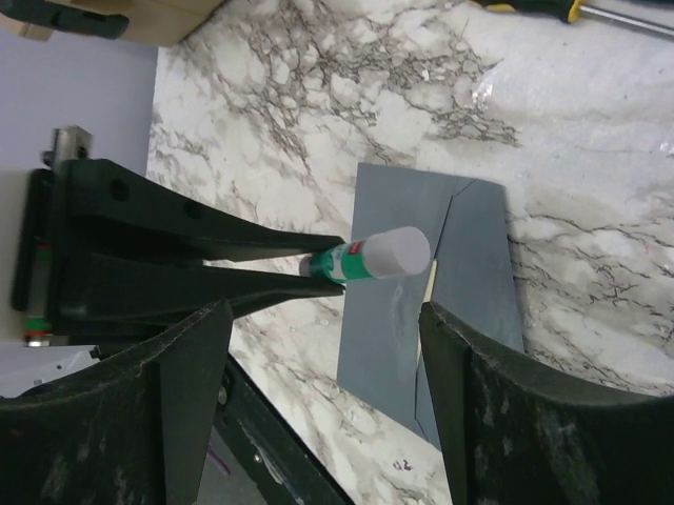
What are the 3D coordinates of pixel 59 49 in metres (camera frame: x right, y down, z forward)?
(-0.386, -0.283, 0.561)

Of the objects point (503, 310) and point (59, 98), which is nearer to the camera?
point (503, 310)

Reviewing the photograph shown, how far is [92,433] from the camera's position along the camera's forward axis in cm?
6.7

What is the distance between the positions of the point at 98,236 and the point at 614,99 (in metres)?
0.269

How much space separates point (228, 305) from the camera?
14.6 cm

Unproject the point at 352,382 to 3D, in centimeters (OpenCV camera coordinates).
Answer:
(1.2, 12.4, 40.3)

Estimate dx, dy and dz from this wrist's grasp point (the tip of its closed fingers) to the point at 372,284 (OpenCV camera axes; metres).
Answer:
(0.034, 0.006, 0.220)

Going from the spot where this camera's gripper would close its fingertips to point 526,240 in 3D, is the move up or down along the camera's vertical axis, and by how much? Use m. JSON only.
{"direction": "up", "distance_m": 0.030}

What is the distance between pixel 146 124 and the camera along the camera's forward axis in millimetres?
687

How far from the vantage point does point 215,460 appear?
2.016 feet

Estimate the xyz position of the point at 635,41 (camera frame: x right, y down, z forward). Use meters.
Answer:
(0.160, -0.116, 0.221)

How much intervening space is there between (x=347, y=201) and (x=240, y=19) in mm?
255

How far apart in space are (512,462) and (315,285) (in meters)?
0.140

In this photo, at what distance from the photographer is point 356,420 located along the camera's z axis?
40.7cm

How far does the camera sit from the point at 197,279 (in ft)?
0.551

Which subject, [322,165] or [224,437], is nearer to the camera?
[322,165]

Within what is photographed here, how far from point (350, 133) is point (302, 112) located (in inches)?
2.68

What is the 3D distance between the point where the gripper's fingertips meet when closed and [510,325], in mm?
180

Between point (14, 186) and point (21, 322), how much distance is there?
44 mm

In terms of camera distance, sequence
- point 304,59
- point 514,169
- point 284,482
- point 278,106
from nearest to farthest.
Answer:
point 514,169
point 304,59
point 278,106
point 284,482

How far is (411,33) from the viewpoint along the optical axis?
313 mm

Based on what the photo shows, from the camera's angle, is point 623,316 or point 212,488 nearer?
point 623,316

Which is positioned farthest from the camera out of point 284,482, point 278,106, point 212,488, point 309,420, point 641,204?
point 212,488

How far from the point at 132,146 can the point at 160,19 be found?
281 mm

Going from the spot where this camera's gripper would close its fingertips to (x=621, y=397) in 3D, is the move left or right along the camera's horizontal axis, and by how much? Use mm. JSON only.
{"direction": "right", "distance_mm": 50}

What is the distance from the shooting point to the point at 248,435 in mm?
550

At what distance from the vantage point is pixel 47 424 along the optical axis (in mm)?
57
